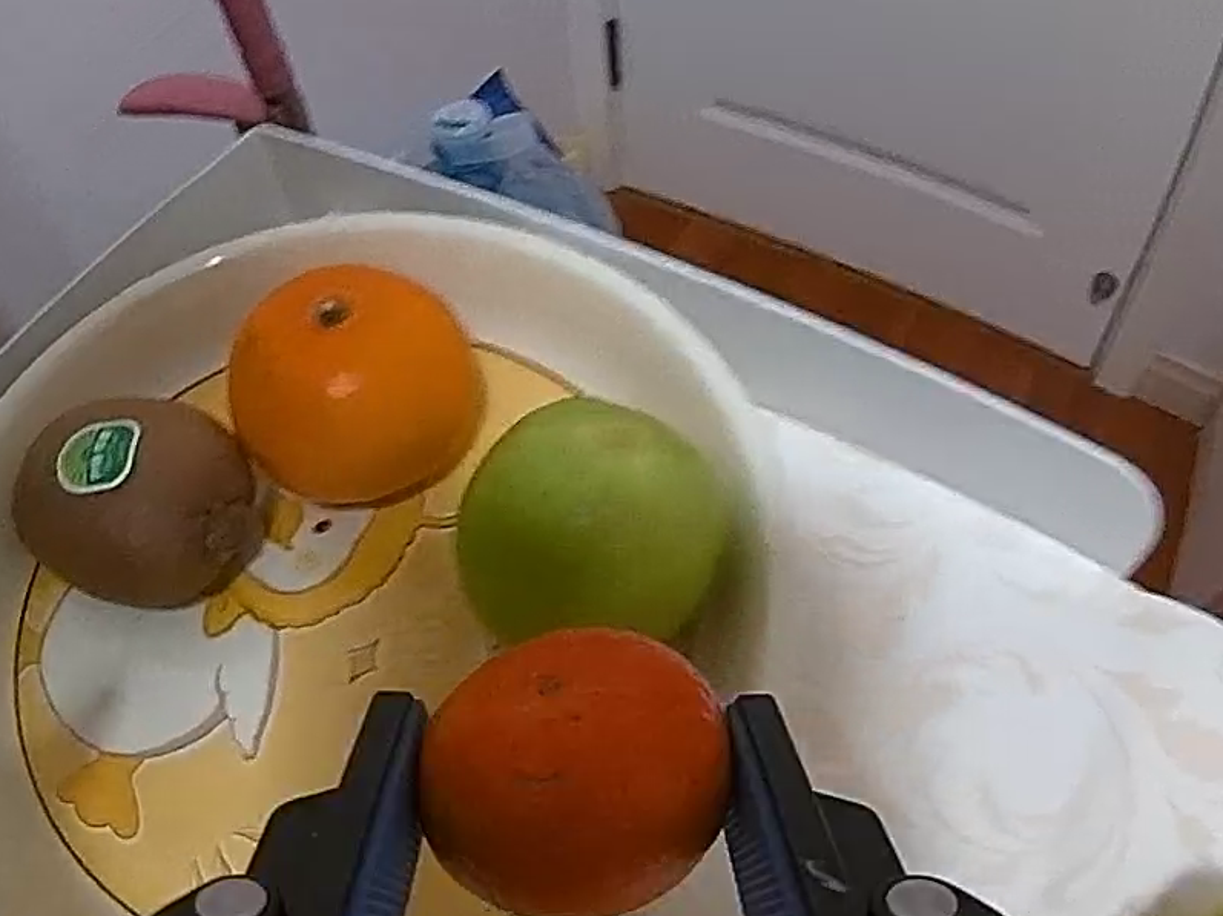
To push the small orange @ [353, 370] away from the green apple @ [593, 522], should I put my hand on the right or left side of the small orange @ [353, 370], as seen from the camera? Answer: right
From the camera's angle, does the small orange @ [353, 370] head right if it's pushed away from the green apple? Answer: no
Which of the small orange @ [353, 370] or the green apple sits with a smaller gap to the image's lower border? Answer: the green apple
